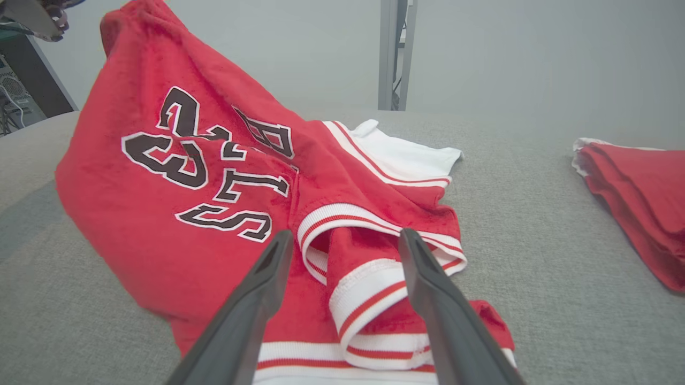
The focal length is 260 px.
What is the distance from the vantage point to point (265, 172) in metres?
0.183

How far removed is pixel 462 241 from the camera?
0.176 m

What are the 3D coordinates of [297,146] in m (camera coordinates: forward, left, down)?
(0.190, 0.031, -0.047)

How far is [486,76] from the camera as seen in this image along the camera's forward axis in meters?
0.586

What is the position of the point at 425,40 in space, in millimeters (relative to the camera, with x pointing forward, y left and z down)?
(567, -182, -372)

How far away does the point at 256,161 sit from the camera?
18.4cm

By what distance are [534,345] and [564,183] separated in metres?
0.164

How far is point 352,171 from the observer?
0.611ft

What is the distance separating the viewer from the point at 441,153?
0.241m

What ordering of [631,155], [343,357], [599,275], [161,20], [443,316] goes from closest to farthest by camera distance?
1. [443,316]
2. [343,357]
3. [599,275]
4. [631,155]
5. [161,20]

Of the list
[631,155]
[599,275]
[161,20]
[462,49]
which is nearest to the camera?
[599,275]

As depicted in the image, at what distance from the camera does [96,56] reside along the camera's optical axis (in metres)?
0.696

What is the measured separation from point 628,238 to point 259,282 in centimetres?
24.3

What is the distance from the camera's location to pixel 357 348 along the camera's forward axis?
11.9cm

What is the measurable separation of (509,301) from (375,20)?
61.2cm

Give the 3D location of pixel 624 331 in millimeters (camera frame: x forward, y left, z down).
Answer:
(131, -149, 63)

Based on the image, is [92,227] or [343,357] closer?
[343,357]

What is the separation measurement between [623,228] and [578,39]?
555 mm

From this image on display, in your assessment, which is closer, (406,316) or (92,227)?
(406,316)

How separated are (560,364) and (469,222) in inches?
3.74

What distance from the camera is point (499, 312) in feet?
0.463

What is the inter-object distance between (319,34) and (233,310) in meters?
0.667

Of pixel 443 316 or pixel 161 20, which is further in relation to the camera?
pixel 161 20
